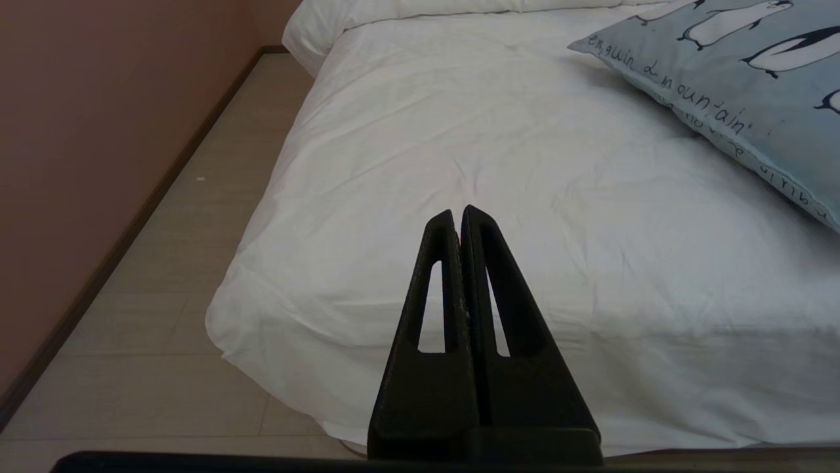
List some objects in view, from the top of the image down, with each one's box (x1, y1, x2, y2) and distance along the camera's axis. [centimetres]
- blue penguin pillow: [569, 0, 840, 233]; 51.0 cm
- white blanket: [207, 7, 840, 455]; 43.5 cm

